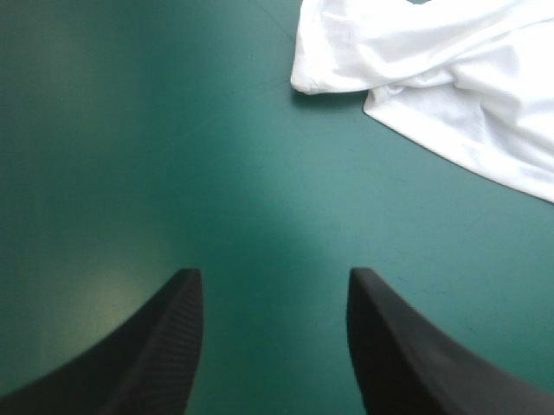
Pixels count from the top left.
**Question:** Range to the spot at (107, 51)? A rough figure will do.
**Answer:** The depth is 35 cm.

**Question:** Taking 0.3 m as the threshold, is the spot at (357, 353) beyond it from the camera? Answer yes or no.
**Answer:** no

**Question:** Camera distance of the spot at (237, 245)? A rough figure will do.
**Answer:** It's about 33 cm away.

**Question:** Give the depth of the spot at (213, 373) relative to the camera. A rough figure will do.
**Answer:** About 32 cm.

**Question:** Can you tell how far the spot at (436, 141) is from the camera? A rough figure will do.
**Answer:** Its depth is about 33 cm.

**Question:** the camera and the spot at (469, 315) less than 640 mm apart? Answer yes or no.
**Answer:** yes

